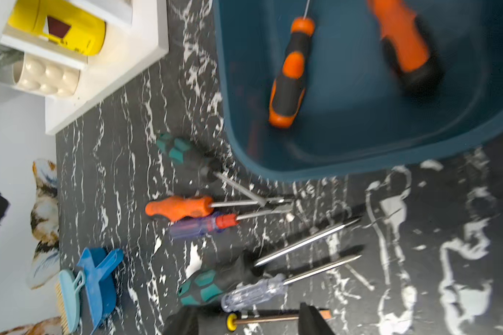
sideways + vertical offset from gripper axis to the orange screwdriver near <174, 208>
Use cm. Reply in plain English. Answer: Shift 8 cm left and 6 cm down.
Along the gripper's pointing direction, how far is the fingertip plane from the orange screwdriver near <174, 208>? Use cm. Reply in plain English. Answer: Roughly 17 cm ahead of the tips.
